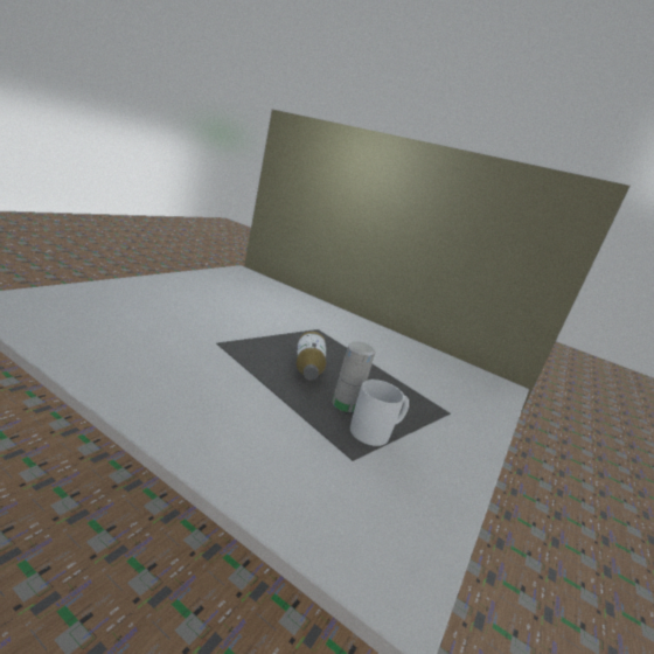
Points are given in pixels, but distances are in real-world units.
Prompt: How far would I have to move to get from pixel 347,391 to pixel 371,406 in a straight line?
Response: Approx. 9.2 cm

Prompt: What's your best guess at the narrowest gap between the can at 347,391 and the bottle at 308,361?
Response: Approx. 5.0 cm

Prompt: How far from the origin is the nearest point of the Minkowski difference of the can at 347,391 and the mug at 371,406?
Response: Approx. 2.0 cm

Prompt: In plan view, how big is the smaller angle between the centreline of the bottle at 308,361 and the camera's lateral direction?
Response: Approx. 89°

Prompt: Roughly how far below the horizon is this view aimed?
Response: Approx. 21°

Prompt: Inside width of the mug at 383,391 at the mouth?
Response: Approx. 7.3 cm

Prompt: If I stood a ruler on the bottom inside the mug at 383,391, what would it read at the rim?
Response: Approx. 8.7 cm

